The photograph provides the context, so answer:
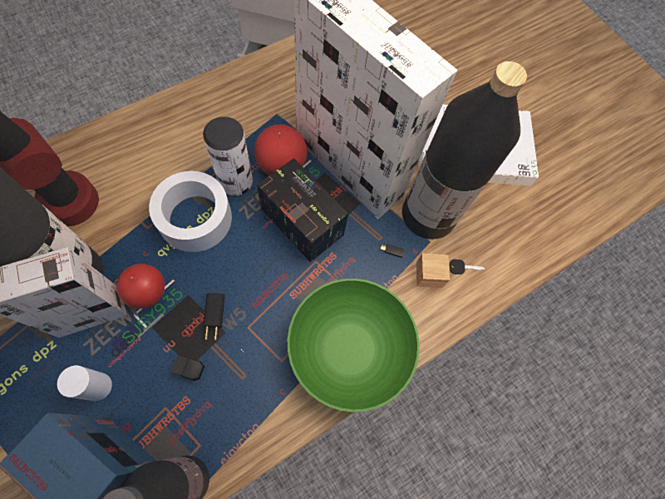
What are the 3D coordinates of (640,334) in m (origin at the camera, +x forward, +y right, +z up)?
(1.642, 1.081, -0.299)

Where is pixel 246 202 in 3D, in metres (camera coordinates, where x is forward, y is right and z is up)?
(0.728, -0.134, 0.073)

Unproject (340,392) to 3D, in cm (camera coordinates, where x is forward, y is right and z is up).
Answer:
(61.7, 1.0, -18.8)

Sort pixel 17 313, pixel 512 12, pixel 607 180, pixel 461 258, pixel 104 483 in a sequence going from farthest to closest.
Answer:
pixel 512 12 > pixel 607 180 > pixel 461 258 > pixel 17 313 > pixel 104 483

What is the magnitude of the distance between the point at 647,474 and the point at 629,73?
1276 mm

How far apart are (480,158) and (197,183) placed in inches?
15.78

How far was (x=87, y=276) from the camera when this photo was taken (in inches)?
21.46

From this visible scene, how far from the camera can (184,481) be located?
47.0cm

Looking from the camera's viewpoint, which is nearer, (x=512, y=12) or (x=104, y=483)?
(x=104, y=483)

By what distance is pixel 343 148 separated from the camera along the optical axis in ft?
2.187

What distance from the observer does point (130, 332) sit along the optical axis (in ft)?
2.116

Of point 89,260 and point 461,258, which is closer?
point 89,260

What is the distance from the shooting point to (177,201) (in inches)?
28.14

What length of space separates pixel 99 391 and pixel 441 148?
512mm

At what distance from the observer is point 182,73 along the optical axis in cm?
192.8

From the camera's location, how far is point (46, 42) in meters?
1.942

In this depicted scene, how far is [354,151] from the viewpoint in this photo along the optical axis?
2.128 feet

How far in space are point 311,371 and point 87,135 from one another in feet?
1.710

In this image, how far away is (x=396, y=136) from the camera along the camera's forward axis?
546mm

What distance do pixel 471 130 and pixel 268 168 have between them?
0.317 metres

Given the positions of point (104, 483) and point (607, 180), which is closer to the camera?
point (104, 483)

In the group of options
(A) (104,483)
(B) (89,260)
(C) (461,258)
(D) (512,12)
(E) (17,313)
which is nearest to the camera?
(A) (104,483)

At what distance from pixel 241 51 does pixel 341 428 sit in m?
1.555
